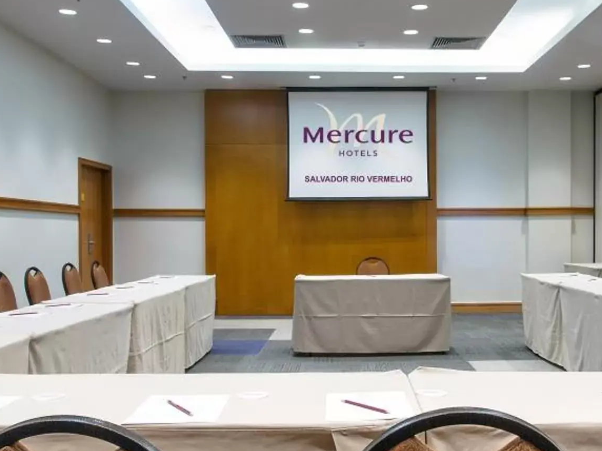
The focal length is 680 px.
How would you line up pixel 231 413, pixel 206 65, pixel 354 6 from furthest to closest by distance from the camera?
pixel 206 65, pixel 354 6, pixel 231 413

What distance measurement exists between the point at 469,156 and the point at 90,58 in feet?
17.5

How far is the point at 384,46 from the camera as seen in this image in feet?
27.3

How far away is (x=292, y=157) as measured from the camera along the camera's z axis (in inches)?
382

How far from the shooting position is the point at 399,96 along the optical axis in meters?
9.57

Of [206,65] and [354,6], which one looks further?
[206,65]

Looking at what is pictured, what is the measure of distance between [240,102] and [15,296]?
15.8ft

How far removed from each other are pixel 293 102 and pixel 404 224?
2371mm

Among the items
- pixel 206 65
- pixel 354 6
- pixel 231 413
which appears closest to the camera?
pixel 231 413

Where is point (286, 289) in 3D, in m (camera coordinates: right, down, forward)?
(-0.16, 0.94, 9.94)

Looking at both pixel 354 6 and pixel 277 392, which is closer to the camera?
pixel 277 392

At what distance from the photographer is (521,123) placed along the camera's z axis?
991 cm

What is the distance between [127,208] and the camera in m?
10.3

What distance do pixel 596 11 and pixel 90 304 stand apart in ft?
16.7

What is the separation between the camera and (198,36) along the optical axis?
8666mm

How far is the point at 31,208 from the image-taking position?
25.0 feet

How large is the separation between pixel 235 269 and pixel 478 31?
15.8 ft

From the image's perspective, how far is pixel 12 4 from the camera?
6.51m

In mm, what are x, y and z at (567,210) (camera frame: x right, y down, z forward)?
(4045, -224, 9806)

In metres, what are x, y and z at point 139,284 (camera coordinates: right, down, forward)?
(-1.47, 0.56, 6.52)

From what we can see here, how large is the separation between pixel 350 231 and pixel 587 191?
3.65 m

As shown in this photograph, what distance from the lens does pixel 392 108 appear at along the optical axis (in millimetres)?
9585
